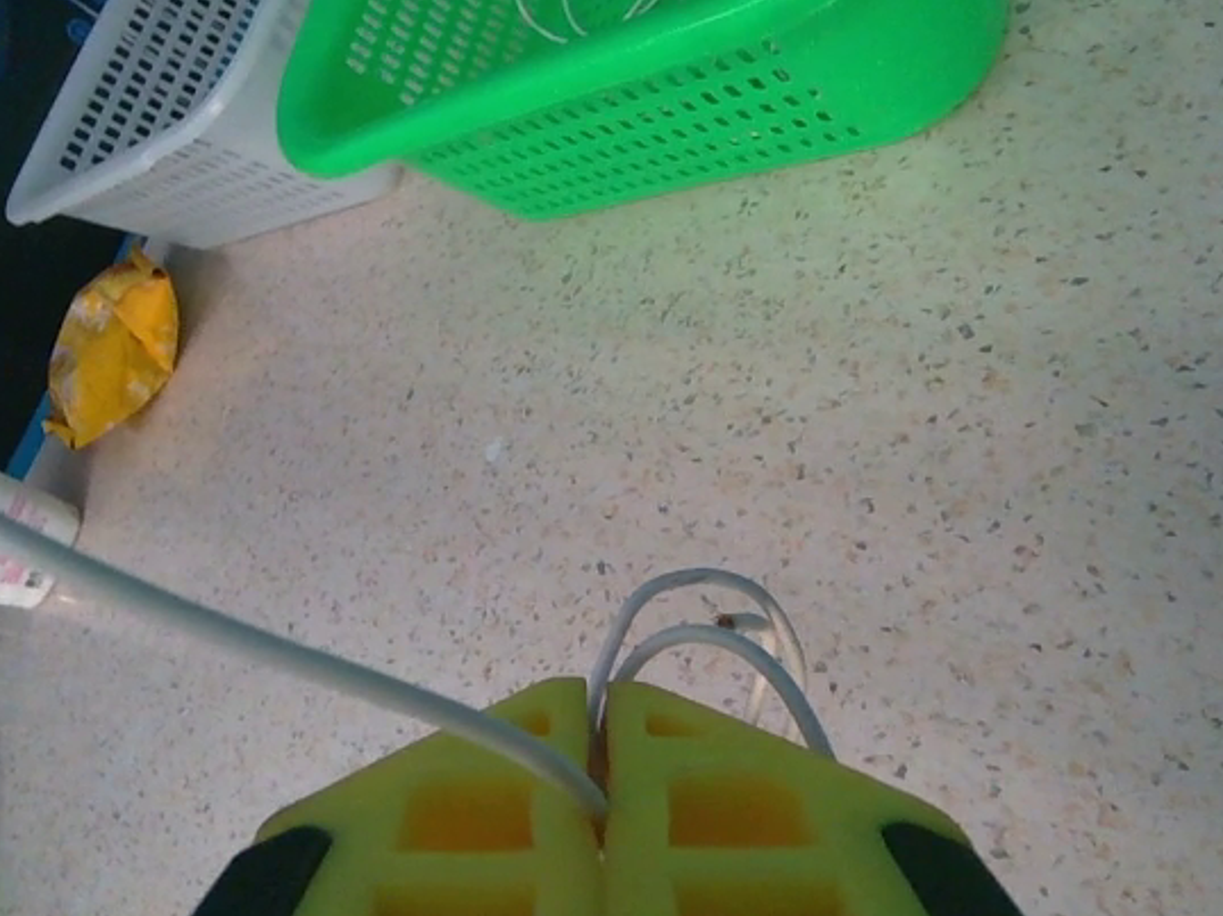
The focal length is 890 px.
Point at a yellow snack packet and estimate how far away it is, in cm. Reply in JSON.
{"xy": [114, 355], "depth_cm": 50.2}
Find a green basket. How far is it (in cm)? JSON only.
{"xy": [855, 28], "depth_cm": 20.7}
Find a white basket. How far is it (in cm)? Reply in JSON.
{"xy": [155, 142], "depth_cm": 36.8}
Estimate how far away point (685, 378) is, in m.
0.281
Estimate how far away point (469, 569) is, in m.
0.306
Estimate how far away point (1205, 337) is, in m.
0.194
